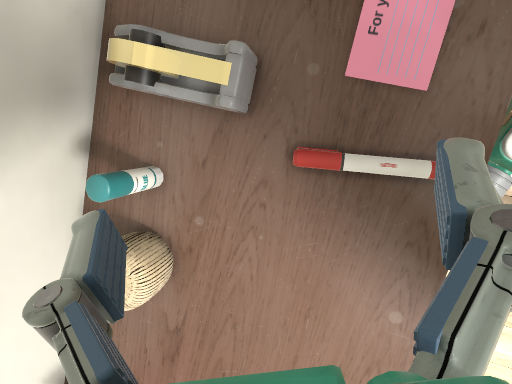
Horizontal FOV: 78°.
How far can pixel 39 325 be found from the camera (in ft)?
0.279

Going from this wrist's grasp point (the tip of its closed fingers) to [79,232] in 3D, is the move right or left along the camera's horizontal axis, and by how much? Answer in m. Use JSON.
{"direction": "left", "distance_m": 0.069}

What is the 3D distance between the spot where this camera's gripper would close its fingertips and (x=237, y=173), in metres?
0.224

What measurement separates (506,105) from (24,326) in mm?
539

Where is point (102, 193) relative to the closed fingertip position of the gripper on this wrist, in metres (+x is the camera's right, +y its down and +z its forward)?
(-0.137, -0.002, 0.149)

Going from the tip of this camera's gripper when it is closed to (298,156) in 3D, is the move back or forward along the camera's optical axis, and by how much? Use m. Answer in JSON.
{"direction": "forward", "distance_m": 0.187}

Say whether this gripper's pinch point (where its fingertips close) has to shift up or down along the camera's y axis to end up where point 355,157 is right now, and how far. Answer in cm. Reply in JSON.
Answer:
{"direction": "up", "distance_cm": 3.6}

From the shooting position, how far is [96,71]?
1.196 ft

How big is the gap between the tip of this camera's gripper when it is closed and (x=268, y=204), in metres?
0.220

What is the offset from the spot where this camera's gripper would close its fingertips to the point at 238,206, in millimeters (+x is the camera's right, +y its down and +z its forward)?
(-23, 13, 227)

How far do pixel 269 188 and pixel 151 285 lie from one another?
0.158 metres

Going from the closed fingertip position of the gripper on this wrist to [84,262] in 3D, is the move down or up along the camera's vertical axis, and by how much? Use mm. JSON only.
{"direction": "down", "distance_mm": 19}

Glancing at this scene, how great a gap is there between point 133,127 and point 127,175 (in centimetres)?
8.6

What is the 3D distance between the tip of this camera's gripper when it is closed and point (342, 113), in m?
0.221

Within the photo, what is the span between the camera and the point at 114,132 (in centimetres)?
37.2

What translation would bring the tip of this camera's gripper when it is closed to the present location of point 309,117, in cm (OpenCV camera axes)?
(5.1, -7.9, 19.6)

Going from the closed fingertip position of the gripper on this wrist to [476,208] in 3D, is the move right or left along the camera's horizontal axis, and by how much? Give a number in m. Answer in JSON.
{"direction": "right", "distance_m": 0.052}

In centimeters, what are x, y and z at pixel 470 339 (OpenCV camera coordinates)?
(4.0, 2.8, 6.0)

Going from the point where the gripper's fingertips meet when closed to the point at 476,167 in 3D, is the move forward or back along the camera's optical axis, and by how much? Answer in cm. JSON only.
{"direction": "back", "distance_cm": 3.3}

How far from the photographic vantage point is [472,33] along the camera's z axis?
0.282 metres
